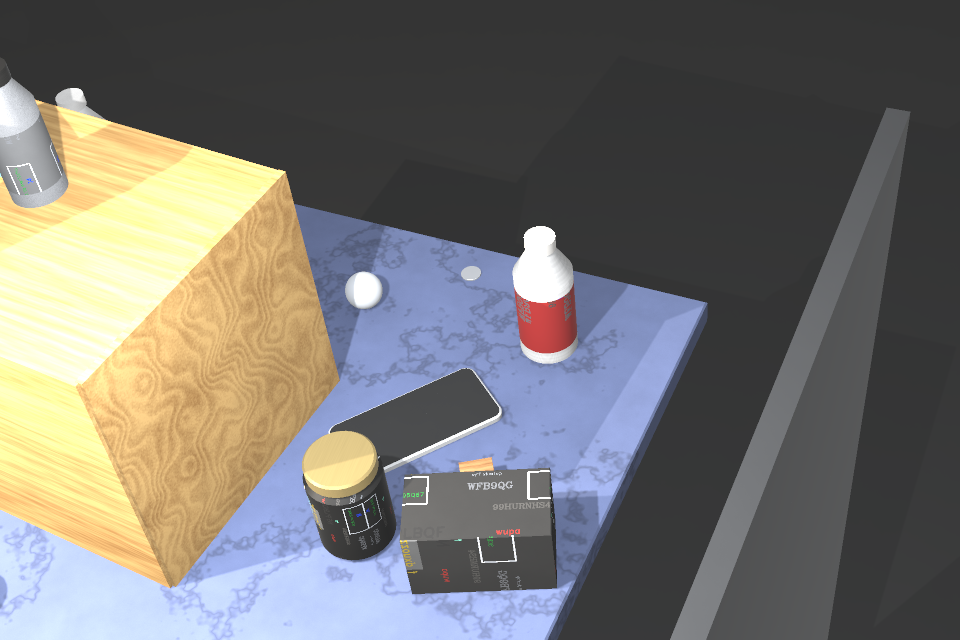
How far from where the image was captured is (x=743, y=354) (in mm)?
2268

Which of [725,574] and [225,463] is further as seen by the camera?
[225,463]

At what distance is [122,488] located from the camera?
109.7 cm

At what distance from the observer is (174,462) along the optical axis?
1144 millimetres

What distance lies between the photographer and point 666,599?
194.6cm

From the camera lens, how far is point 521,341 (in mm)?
1352

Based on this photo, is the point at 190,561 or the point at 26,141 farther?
the point at 190,561

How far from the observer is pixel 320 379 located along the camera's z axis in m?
1.324

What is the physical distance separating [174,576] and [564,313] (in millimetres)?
441

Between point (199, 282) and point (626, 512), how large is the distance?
1.113m

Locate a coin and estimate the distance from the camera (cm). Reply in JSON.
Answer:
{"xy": [471, 273], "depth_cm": 144.9}

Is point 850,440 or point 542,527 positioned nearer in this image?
point 542,527

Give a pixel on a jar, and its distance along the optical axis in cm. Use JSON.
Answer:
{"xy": [348, 495], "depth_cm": 113.4}

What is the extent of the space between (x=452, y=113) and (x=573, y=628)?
127.9 cm

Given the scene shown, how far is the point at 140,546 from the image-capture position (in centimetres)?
116.6

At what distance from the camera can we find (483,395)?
1.315 meters

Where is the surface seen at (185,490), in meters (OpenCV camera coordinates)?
(-0.258, 0.149, 1.170)

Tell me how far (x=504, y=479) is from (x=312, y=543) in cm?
19.9

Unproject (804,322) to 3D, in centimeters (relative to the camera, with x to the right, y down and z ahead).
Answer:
(23.7, 0.2, 97.8)
